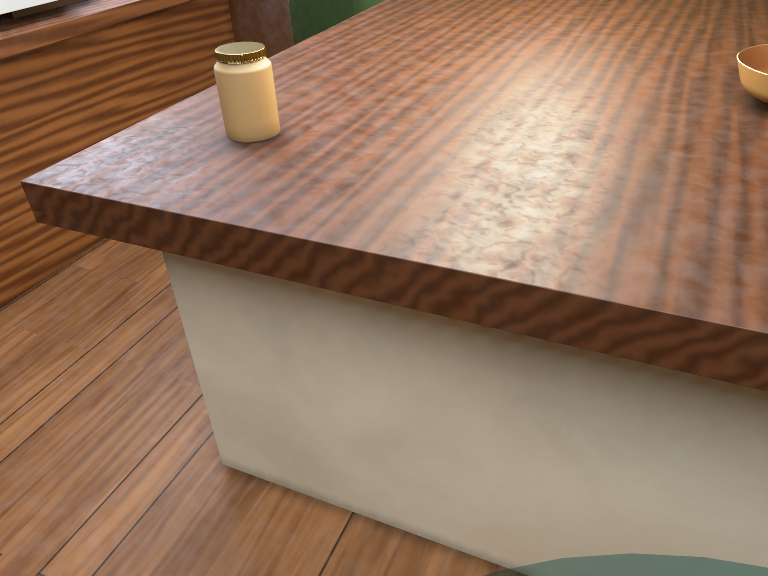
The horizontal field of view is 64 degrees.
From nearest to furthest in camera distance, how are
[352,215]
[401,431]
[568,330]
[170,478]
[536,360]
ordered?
[568,330], [352,215], [536,360], [401,431], [170,478]

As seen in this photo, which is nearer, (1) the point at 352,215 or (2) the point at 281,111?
(1) the point at 352,215

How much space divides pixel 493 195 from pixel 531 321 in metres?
0.28

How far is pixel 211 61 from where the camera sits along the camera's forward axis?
327.7 centimetres

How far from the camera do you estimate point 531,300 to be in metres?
0.85

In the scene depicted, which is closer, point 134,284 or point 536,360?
point 536,360

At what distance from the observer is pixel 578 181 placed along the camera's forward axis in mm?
1090

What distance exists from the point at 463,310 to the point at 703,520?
673 mm

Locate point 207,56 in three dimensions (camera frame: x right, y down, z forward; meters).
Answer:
(-0.933, -1.224, 3.240)

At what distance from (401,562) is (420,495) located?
0.19 meters

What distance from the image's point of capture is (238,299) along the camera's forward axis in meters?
1.34

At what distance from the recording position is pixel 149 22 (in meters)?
2.83

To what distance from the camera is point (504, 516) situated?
1.38 meters

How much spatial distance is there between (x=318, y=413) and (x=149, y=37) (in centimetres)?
223.0

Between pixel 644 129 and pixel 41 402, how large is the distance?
6.384ft

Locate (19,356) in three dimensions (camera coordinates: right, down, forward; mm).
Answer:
(-1306, 245, 2194)

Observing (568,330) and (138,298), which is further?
(138,298)

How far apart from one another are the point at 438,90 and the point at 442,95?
0.04m

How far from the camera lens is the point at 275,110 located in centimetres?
128.2

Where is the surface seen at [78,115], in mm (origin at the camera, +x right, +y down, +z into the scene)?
(-1287, -727, 2582)

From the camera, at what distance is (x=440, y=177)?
3.679 ft

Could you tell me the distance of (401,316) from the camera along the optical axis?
117.2cm

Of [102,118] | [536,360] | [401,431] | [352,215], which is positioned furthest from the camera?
[102,118]
